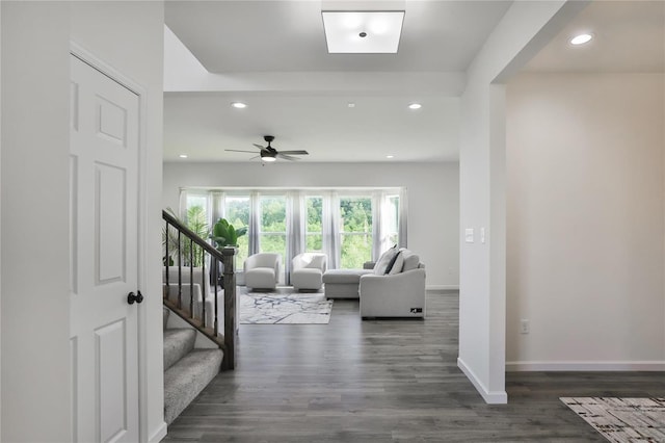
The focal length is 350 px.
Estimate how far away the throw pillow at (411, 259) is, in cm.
504.7
